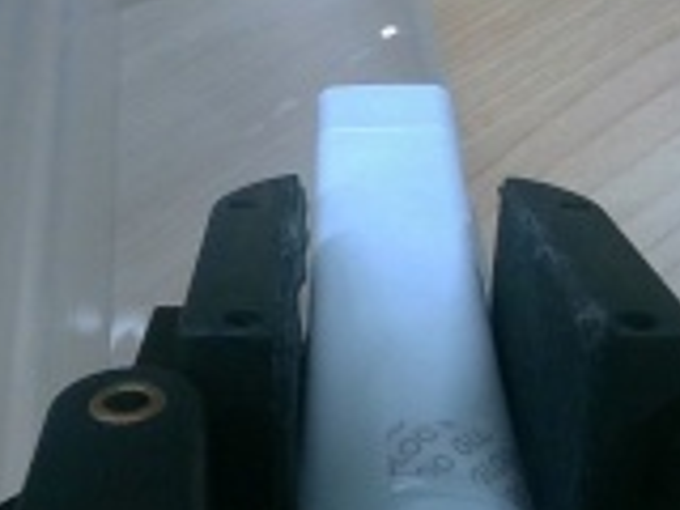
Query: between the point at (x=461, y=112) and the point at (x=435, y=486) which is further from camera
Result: That's the point at (x=461, y=112).
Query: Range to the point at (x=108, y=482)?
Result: 65 mm, roughly.
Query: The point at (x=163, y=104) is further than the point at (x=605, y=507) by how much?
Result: About 121 mm further away.
